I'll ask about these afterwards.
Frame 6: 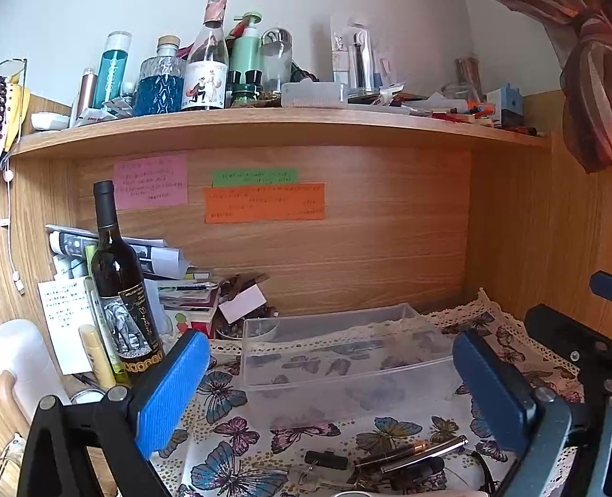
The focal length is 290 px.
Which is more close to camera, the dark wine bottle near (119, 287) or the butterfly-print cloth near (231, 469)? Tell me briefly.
The butterfly-print cloth is in front.

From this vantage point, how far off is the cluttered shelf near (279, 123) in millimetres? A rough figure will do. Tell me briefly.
That's 268 millimetres.

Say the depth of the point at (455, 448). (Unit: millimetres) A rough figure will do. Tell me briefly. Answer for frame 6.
Looks like 225 millimetres.

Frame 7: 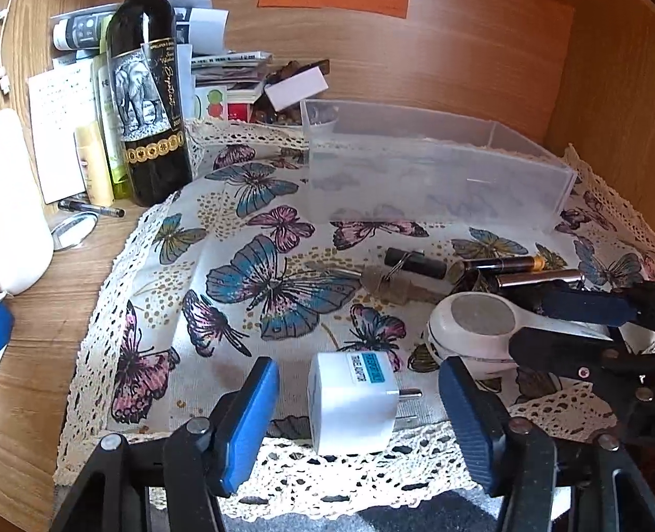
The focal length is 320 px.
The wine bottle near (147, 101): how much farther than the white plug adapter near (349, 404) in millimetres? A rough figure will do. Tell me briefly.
That's about 122 millimetres.

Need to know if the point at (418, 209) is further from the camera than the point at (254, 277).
yes

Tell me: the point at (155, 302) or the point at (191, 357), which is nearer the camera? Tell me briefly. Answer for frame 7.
Should be the point at (191, 357).

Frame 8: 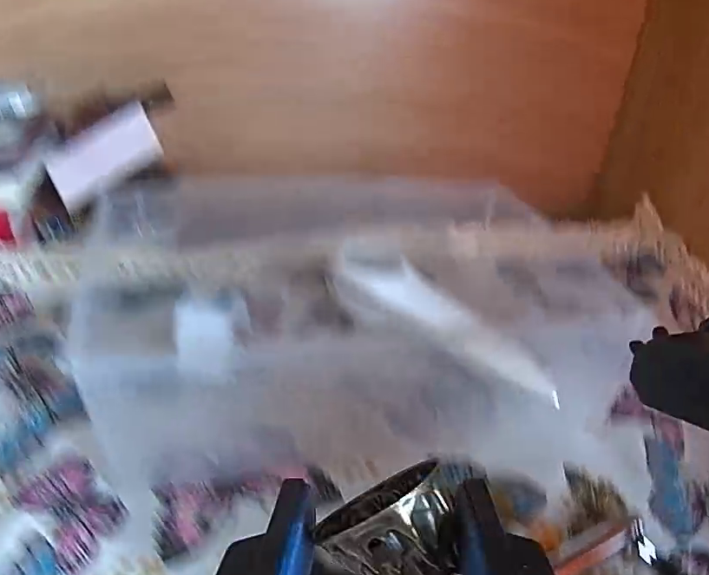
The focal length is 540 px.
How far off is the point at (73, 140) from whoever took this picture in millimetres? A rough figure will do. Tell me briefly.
It's roughly 286 millimetres from the lens.

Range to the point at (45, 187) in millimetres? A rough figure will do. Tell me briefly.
I'd say 296 millimetres.

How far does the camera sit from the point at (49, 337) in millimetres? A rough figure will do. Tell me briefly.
About 260 millimetres from the camera.

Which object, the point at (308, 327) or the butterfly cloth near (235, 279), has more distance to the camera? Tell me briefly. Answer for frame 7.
The butterfly cloth near (235, 279).

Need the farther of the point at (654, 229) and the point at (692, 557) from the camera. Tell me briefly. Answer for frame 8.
It's the point at (654, 229).

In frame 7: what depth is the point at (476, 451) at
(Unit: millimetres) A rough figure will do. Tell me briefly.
It's about 68 millimetres away.

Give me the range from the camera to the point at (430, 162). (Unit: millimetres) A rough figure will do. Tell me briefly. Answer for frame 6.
Maybe 517 millimetres.

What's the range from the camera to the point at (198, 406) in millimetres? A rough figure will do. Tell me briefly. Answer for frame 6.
The depth is 316 millimetres.

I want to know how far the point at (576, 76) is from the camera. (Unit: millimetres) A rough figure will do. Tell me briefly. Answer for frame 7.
The camera is 351 millimetres from the point at (576, 76).

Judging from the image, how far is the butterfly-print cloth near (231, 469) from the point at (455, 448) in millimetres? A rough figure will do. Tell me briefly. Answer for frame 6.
Around 232 millimetres.

